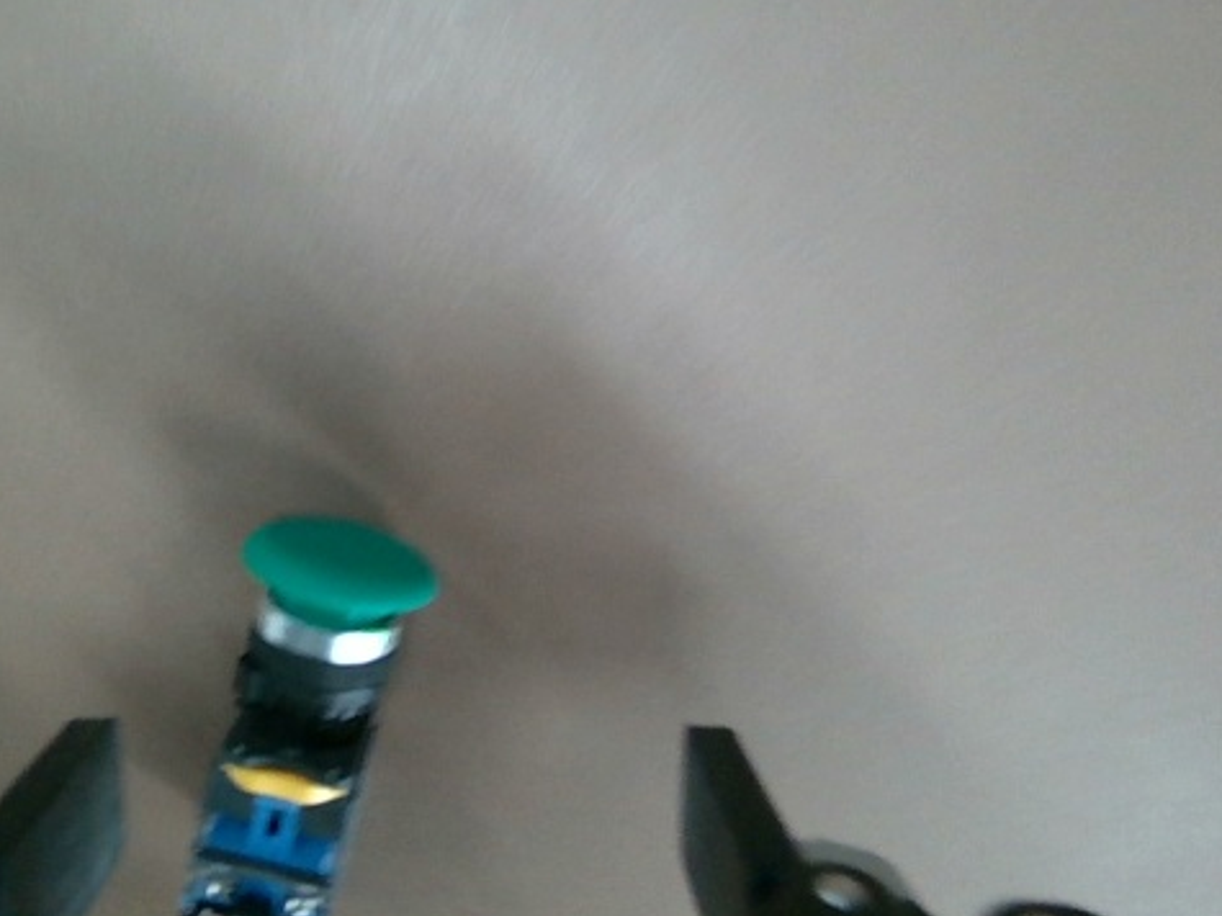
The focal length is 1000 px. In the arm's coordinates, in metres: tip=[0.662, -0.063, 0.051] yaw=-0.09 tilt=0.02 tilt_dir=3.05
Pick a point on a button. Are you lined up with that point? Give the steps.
Button: pixel (338, 577)
Going straight down, the gripper lands at: (431, 630)
Offset right in the image: about -0.017 m
Offset up in the image: about 0.020 m
Image right, in the arm's axes = (cos(yaw), sin(yaw)) = (cos(-0.09), sin(-0.09)) = (0.996, -0.090)
Image up, in the arm's axes = (-sin(yaw), cos(yaw)) = (0.090, 0.996)
Move = offset right * image right + offset up * image up = -0.017 * (0.996, -0.090) + 0.020 * (0.090, 0.996) = (-0.015, 0.021) m
Goal = tip + move = (0.662, -0.063) + (-0.015, 0.021) = (0.647, -0.042) m
Distance to move = sqrt((-0.015)^2 + 0.021^2) = 0.026 m
Lined up (within 0.02 m)? 0.026 >= 0.02, so no
